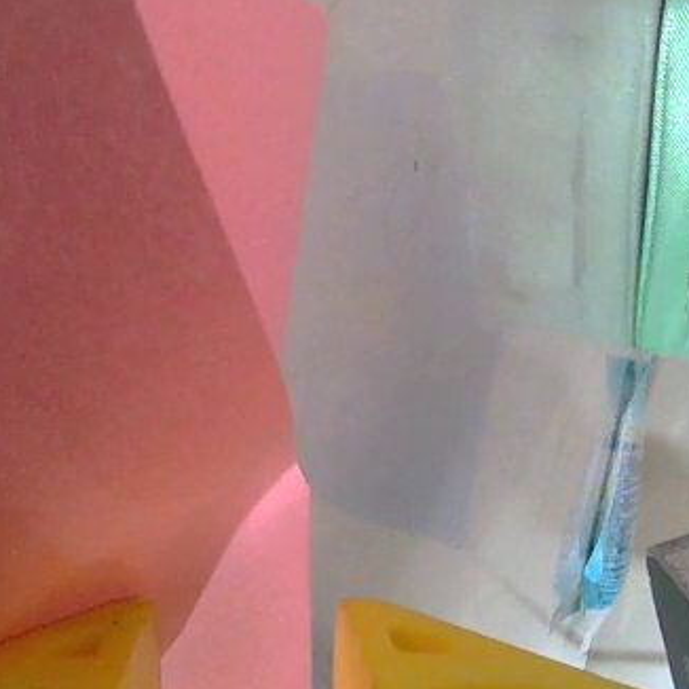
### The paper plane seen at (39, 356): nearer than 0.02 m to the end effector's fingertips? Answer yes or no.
no

